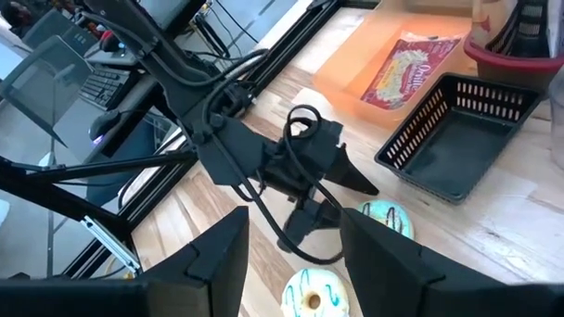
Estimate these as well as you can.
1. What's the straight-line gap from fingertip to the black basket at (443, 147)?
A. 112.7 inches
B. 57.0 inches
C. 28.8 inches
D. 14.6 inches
D. 14.6 inches
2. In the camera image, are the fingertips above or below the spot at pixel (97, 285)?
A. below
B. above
B. above
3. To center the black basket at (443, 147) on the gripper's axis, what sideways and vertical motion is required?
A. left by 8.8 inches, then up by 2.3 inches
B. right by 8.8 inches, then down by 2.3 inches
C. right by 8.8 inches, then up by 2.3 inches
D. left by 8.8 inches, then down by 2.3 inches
B. right by 8.8 inches, then down by 2.3 inches
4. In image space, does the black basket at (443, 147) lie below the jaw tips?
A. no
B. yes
A. no
